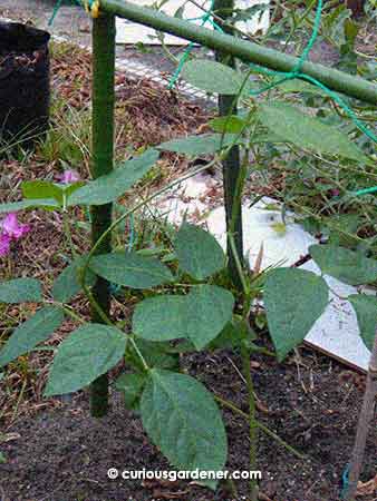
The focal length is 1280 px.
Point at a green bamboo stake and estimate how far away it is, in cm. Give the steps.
Pixel: (100, 168)
Edges: (100, 415), (104, 15)
Span in pixels = √((104 − 100)² + (415 − 15)²) = 400 px
Real span ≈ 50.0 cm
Depth = focal length × real span ÷ span in pixels = 1280 × 50.0 ÷ 400 = 160.0 cm
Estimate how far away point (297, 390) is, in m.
1.867
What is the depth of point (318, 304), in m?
1.349
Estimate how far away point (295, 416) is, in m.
1.811
